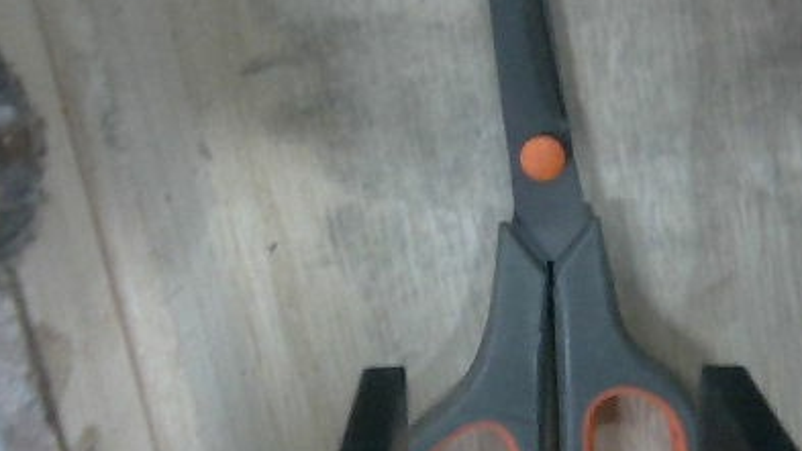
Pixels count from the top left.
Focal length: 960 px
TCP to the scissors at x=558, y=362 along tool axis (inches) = 2.1
